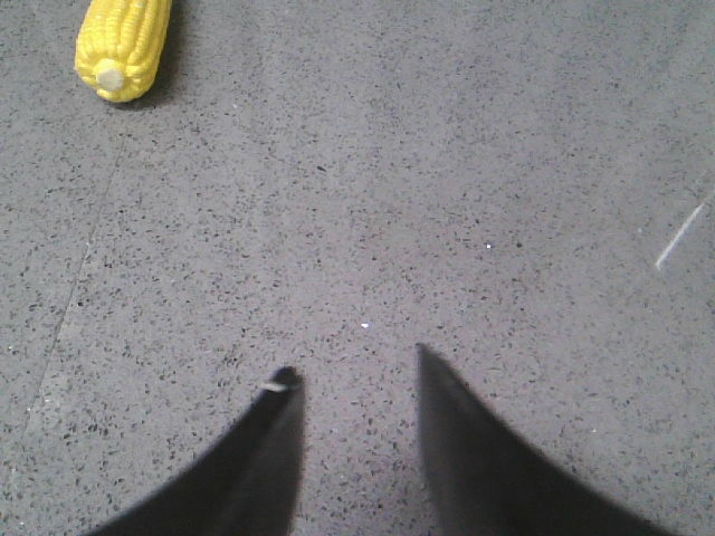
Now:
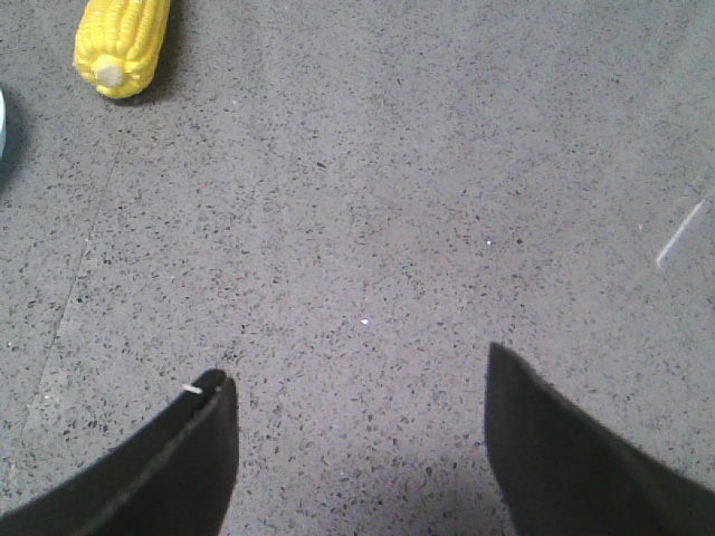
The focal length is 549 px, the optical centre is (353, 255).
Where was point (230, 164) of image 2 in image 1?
[231, 168]
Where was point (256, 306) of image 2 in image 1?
[256, 310]
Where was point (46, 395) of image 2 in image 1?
[46, 399]
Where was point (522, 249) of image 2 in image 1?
[521, 253]
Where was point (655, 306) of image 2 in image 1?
[654, 310]
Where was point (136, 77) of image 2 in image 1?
[137, 81]
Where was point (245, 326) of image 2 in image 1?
[245, 330]
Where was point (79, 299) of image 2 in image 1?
[80, 303]
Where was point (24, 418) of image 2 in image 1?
[24, 421]
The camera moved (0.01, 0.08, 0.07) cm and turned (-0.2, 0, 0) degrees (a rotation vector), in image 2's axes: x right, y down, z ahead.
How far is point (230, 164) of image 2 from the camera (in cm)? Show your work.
Match in image 1: (231, 168)
Lens distortion: small
With the camera's turn undone = (231, 168) rotated by (0.2, 0, 0) degrees = (231, 166)
Parallax in y = 166 − 164 = 2 px, too small to triangulate
Depth ≈ 33.6 cm
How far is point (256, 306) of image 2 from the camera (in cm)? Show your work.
Match in image 1: (256, 310)
Lens distortion: small
With the camera's turn undone = (256, 310) rotated by (0.2, 0, 0) degrees = (256, 308)
Parallax in y = 308 − 306 = 2 px, too small to triangulate
Depth ≈ 28.0 cm
